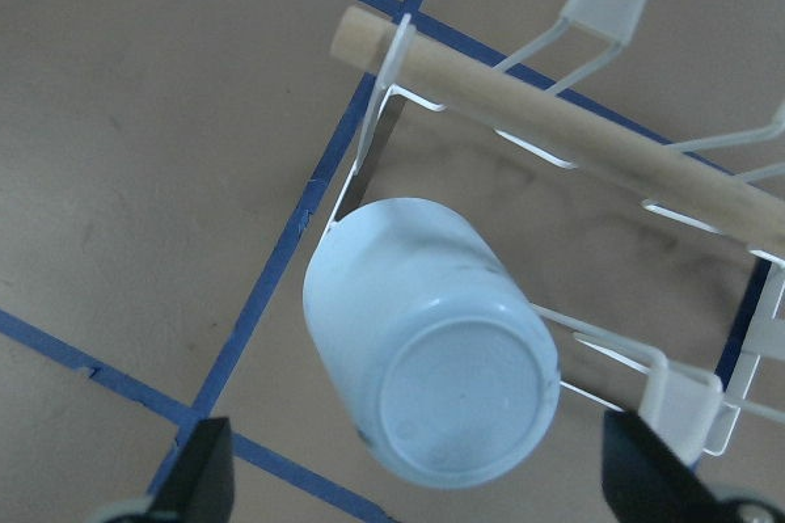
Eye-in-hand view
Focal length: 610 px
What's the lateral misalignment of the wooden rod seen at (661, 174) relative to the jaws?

Right by 6.0cm

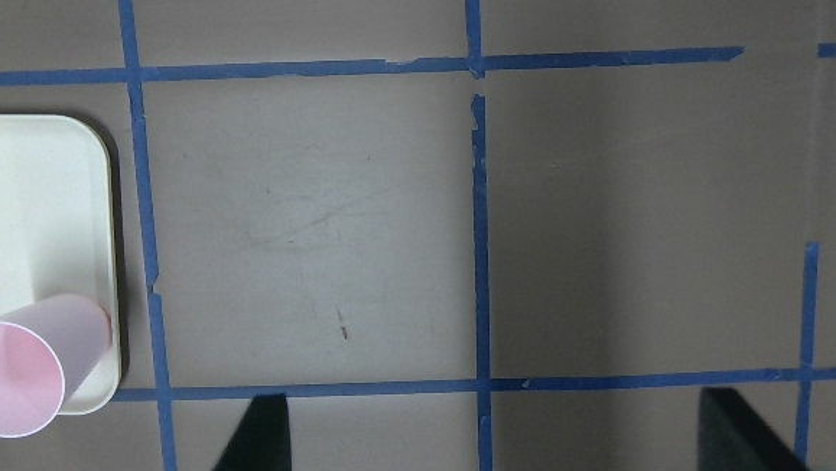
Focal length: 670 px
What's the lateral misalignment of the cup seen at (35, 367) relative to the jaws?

Left by 30.0cm

